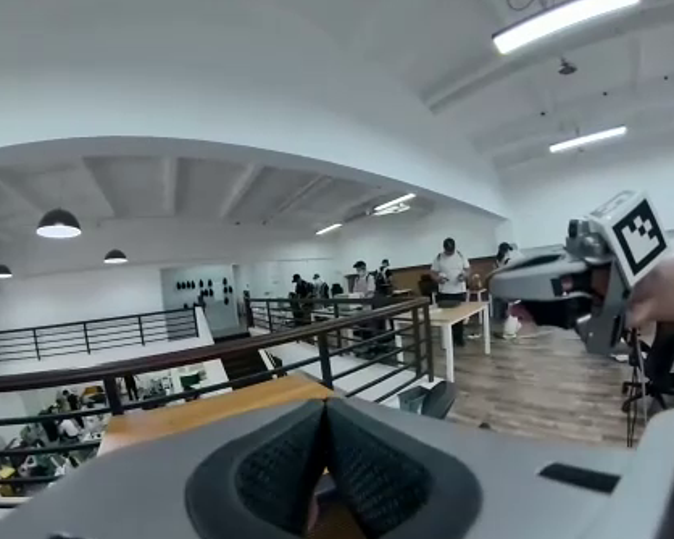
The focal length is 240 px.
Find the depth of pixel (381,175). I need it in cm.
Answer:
219.4 centimeters.
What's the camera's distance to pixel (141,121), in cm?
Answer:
103.7 centimeters.
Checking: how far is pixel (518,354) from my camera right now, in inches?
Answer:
115.7 inches.
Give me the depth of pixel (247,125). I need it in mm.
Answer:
1455 millimeters.
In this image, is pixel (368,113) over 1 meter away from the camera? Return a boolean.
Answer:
True
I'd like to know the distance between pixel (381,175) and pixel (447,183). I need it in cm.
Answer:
135.5 centimeters.
